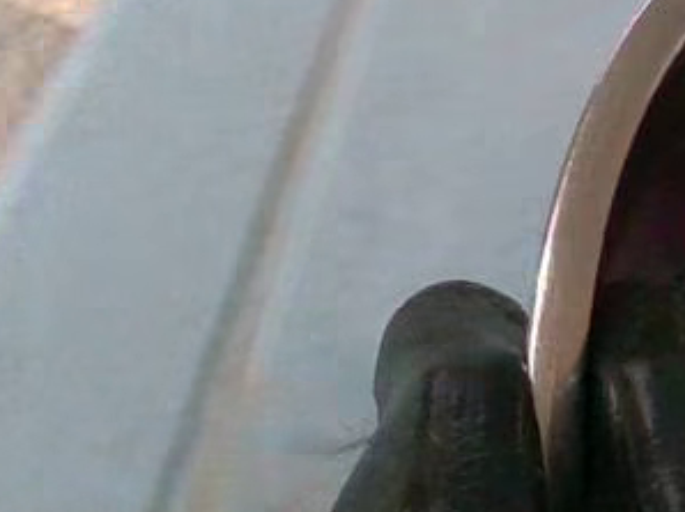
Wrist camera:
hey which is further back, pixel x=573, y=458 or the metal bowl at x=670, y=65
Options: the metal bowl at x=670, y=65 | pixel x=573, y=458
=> the metal bowl at x=670, y=65
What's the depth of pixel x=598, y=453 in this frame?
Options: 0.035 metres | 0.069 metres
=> 0.069 metres
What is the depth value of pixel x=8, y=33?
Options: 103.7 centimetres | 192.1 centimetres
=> 103.7 centimetres
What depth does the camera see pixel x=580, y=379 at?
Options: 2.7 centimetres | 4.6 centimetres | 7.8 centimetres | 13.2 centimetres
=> 7.8 centimetres
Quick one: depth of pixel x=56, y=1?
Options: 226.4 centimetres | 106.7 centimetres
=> 106.7 centimetres
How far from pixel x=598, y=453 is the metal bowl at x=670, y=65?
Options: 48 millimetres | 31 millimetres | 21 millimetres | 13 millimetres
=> 48 millimetres
